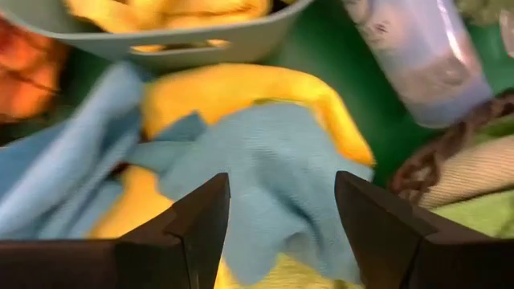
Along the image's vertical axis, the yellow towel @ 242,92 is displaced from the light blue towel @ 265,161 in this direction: up.
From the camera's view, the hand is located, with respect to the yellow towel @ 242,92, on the right.
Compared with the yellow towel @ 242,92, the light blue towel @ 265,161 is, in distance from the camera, closer.
